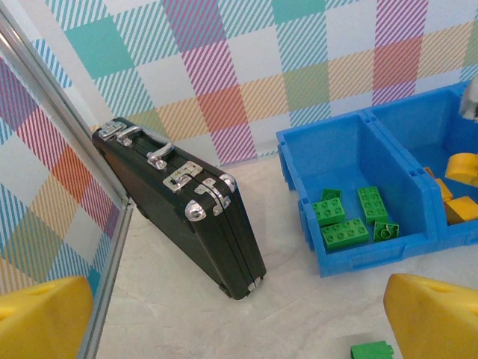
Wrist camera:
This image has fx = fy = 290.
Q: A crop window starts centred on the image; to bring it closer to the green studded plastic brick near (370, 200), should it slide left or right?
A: Right.
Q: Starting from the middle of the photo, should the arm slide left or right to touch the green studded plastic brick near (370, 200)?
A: Right.
